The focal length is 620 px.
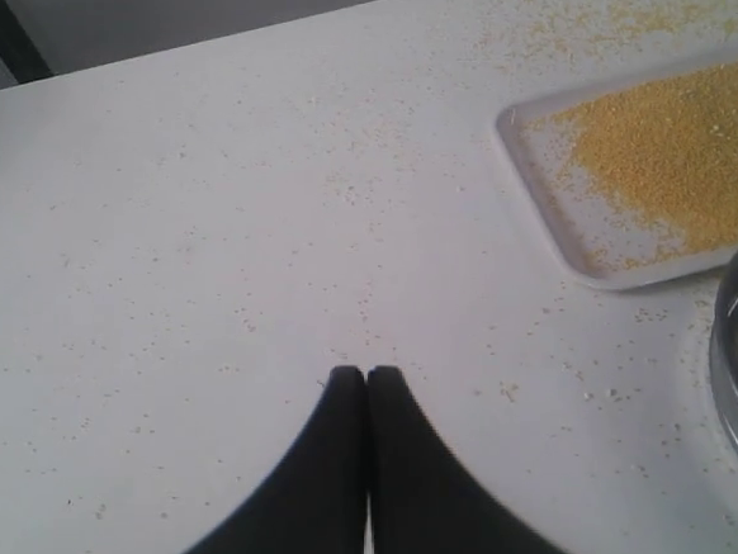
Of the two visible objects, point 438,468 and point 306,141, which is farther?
point 306,141

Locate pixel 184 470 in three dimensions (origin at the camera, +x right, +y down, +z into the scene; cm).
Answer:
(-10.8, 11.3, 37.1)

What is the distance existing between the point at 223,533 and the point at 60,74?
1.177 meters

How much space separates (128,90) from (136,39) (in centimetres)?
43.5

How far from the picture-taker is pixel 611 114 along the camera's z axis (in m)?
0.479

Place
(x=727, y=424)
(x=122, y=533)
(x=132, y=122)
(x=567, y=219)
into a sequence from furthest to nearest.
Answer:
1. (x=132, y=122)
2. (x=567, y=219)
3. (x=122, y=533)
4. (x=727, y=424)

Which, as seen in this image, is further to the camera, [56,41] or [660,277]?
[56,41]

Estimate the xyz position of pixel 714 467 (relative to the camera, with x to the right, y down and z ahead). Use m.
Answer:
(0.171, 0.094, 0.321)

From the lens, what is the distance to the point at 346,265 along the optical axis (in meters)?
0.445

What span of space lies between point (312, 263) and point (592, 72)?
0.285 meters

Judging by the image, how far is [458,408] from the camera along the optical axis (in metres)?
0.363

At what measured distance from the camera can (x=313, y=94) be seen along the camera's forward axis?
573mm

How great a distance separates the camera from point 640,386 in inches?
13.91

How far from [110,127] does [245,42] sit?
6.49 inches

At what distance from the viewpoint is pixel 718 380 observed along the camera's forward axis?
32.1cm

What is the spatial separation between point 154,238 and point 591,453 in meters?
0.353

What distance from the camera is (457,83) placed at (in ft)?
1.785

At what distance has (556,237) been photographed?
1.383 ft

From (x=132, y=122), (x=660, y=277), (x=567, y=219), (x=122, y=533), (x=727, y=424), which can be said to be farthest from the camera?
(x=132, y=122)

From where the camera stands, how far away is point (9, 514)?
37.4cm

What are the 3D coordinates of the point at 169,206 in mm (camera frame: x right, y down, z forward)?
(-167, -60, 519)

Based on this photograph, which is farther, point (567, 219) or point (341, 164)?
point (341, 164)

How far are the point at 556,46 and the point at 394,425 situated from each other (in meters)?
0.533
